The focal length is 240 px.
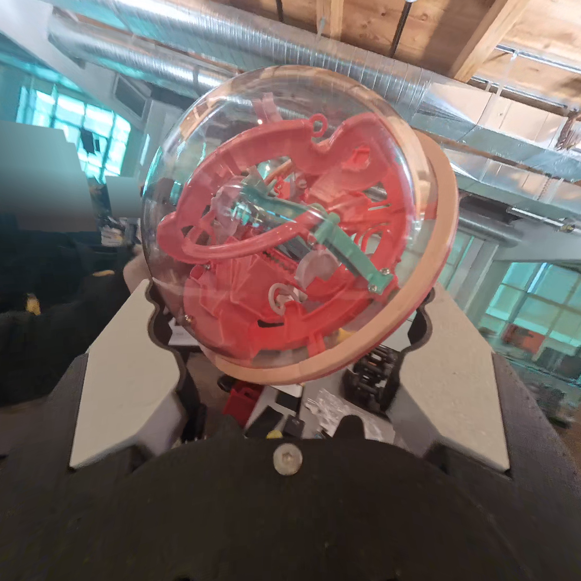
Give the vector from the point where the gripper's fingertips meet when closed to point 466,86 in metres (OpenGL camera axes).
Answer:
(1.479, 1.700, -1.893)

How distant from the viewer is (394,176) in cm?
9.1

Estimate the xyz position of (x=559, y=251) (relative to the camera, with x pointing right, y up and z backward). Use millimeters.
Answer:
(3662, 524, -3313)

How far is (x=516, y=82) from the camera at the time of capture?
226.6 centimetres

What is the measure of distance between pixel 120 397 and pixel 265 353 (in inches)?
1.89

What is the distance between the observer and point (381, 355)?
1.304 metres

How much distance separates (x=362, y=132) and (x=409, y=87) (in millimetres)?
2784

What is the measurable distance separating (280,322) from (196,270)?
0.041m

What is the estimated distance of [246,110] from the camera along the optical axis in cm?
10.4

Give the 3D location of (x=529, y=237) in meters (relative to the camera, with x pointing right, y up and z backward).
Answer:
(3.835, 0.853, -3.913)

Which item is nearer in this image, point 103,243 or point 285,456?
point 285,456

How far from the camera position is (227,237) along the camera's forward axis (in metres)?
0.099

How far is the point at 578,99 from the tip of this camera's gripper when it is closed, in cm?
373.5

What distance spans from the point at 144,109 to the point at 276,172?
6692 mm

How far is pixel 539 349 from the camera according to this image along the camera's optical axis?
4443 millimetres

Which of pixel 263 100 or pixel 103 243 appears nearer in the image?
pixel 263 100

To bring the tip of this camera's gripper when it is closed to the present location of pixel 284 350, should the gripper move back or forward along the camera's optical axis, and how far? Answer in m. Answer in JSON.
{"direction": "back", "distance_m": 0.058}

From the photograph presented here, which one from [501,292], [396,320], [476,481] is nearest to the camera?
[476,481]

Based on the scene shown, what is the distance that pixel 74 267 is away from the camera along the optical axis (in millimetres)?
1167

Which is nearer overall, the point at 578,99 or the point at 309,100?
the point at 309,100

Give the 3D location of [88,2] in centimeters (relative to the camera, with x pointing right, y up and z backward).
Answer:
(-202.2, 288.5, -244.0)

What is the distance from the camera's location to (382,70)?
2087 millimetres

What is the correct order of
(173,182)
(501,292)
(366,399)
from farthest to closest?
(501,292) > (366,399) > (173,182)

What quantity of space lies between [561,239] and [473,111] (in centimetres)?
264.5

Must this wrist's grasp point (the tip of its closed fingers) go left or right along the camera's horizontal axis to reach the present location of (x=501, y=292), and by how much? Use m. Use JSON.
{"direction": "right", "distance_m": 4.077}

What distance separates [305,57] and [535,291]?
219.68 inches

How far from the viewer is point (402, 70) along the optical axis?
207.2 cm
